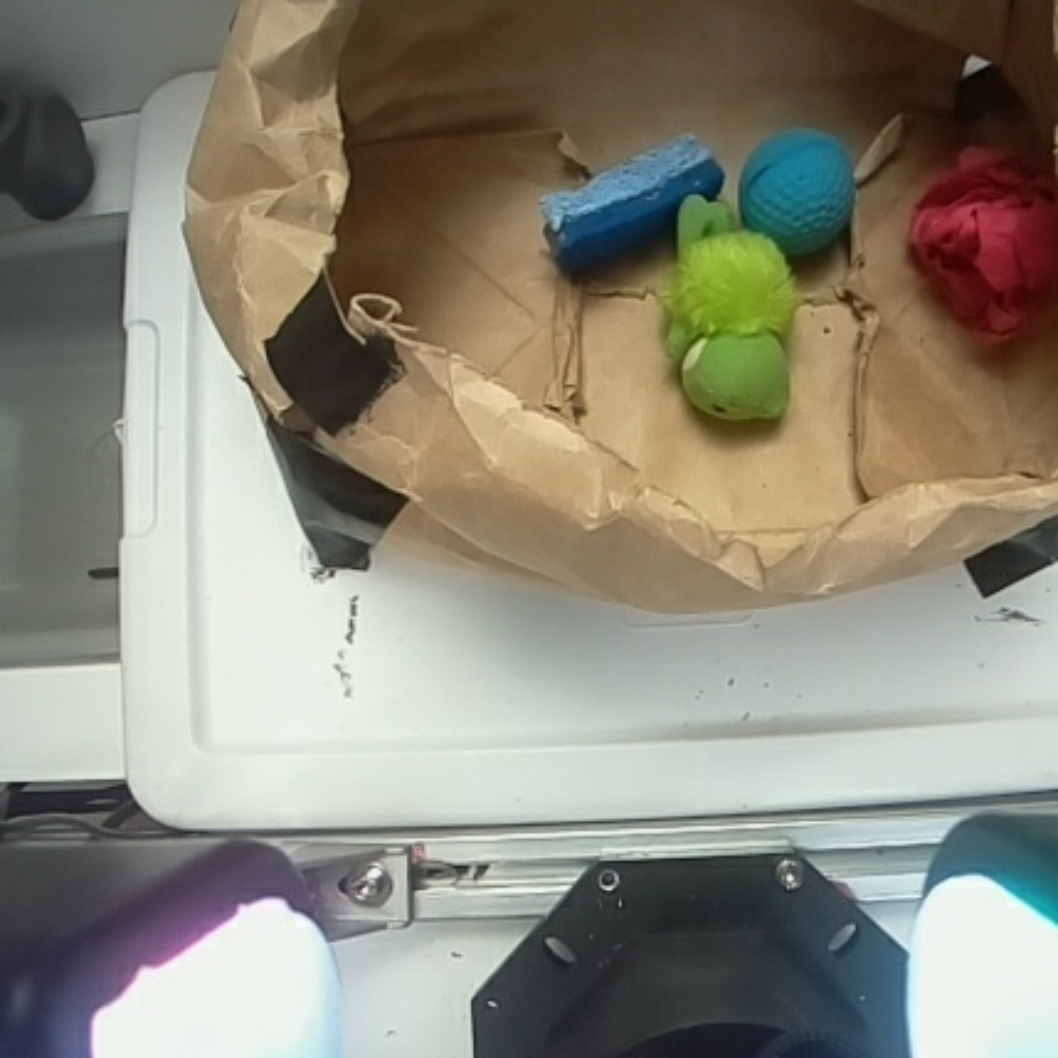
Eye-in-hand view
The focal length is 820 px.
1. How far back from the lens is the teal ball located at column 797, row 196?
From the viewpoint of this photo, the teal ball located at column 797, row 196 is 26.3 centimeters away.
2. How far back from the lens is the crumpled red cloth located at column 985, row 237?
From the viewpoint of this photo, the crumpled red cloth located at column 985, row 237 is 24.5 centimeters away.
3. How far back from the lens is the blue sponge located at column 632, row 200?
From the viewpoint of this photo, the blue sponge located at column 632, row 200 is 27.0 centimeters away.
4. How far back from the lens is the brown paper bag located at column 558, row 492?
From the viewpoint of this photo, the brown paper bag located at column 558, row 492 is 17.0 centimeters away.
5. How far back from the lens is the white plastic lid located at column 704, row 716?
From the viewpoint of this photo, the white plastic lid located at column 704, row 716 is 28.5 centimeters away.
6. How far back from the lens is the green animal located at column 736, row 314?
From the viewpoint of this photo, the green animal located at column 736, row 314 is 26.4 centimeters away.
